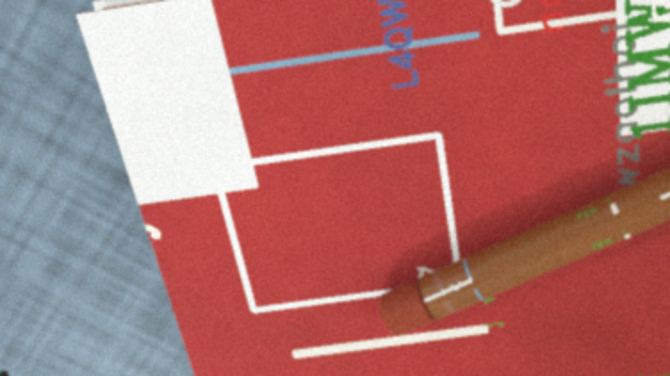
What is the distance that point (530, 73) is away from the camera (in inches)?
6.91

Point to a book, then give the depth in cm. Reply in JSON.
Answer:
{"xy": [533, 122], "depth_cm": 18.1}

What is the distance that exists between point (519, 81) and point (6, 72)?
11.6 centimetres

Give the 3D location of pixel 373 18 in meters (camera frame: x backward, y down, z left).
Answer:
(-0.172, -0.035, -0.008)

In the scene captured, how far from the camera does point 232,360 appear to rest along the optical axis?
8.48 inches

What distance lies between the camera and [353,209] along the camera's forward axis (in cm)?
19.3

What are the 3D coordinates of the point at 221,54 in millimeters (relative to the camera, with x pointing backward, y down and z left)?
(-178, -28, 24)

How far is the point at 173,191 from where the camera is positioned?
194mm

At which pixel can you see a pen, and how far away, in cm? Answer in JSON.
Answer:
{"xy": [603, 221], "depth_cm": 18.0}

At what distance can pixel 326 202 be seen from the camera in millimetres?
193

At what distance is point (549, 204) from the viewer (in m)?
0.190

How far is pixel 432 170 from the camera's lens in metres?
0.188

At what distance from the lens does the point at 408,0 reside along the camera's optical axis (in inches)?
6.69
